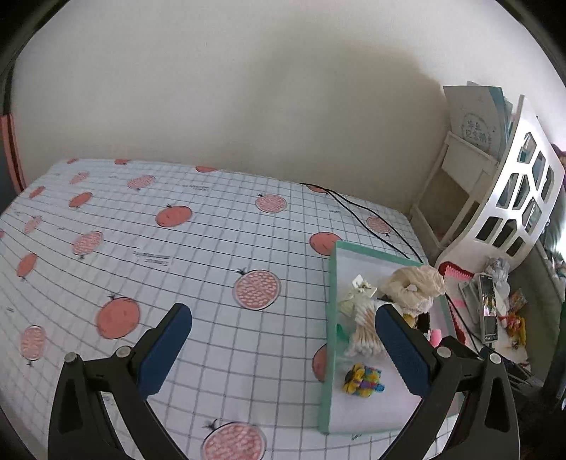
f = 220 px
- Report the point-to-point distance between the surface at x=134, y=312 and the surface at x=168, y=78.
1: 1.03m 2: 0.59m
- 2
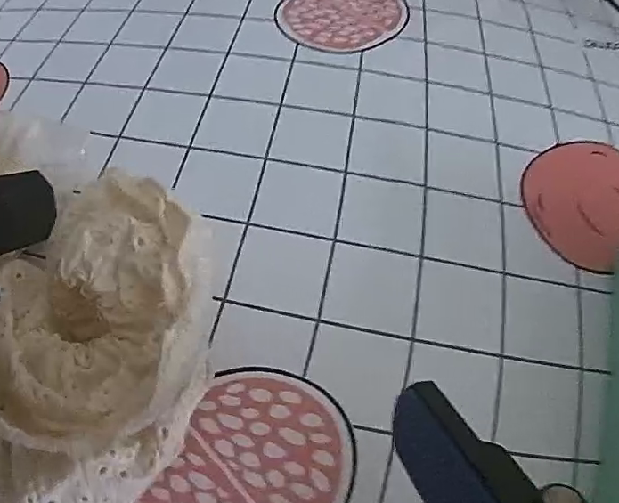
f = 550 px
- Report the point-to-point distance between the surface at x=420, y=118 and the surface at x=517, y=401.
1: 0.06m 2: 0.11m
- 2
